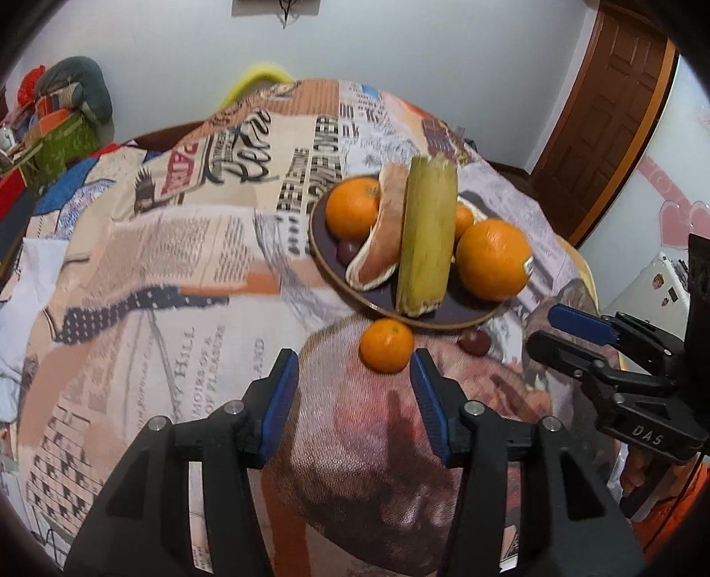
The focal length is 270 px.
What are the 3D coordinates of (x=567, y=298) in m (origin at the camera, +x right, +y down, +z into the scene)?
(0.270, 0.016, 0.272)

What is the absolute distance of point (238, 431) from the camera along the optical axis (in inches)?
2.68

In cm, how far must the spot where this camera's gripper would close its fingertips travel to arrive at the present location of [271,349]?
6.0

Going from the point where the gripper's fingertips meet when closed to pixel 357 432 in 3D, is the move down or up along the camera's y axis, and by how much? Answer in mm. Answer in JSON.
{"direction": "down", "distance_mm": 47}

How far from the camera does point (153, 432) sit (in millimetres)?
56

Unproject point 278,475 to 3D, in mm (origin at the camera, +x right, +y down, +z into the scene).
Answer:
(-41, 99, 113)

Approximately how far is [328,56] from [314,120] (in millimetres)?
1019

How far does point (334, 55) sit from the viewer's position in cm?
101.0

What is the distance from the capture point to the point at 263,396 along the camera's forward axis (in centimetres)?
8.5

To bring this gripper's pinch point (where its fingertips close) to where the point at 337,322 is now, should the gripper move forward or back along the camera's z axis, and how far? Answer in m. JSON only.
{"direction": "forward", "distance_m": 0.056}

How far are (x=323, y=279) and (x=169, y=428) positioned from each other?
0.516 feet

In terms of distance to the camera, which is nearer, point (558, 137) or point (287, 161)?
point (287, 161)

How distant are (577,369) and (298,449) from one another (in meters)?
0.156

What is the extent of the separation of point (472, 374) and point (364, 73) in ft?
5.022

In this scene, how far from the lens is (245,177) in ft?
0.939

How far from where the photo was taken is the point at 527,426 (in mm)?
63

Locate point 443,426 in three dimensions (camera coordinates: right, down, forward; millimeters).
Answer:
(26, 41, 69)

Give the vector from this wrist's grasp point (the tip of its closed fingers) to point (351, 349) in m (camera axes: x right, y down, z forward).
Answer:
(-0.002, 0.006, 0.046)

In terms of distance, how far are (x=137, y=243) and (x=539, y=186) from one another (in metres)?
2.524

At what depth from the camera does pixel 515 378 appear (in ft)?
0.573

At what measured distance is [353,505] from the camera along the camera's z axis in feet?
0.356

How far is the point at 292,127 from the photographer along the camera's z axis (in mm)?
421

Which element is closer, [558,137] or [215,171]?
[215,171]

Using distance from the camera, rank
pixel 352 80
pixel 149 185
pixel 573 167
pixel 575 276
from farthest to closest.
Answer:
1. pixel 573 167
2. pixel 352 80
3. pixel 575 276
4. pixel 149 185

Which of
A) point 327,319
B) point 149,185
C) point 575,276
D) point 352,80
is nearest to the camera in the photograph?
point 327,319

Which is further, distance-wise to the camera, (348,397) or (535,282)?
(535,282)

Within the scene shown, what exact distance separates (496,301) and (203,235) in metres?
0.253
